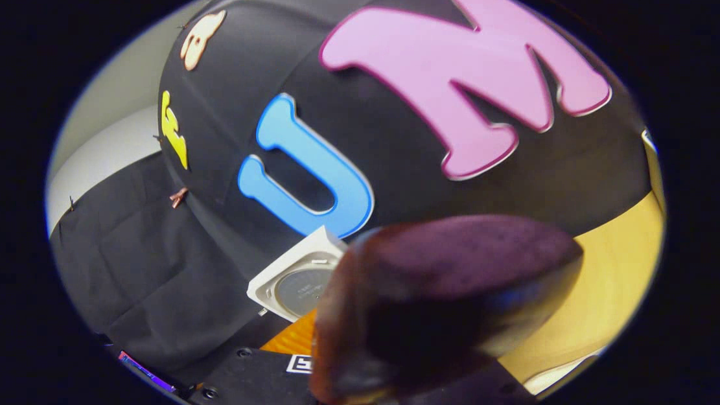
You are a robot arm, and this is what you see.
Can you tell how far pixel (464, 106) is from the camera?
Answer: About 20.5 cm from the camera.
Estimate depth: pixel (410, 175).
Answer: Pixel (410, 175) sits about 30.9 cm away.
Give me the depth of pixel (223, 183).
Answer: Depth: 44.7 cm.
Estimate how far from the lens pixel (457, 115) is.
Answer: It's 21.8 cm away.
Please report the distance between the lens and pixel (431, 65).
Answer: Approximately 18.0 cm.
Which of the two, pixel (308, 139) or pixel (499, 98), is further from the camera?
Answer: Pixel (308, 139) is farther.
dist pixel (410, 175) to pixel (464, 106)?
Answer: Around 14.5 cm, point to point.
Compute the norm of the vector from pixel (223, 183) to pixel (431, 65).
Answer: Looks like 52.3 cm.
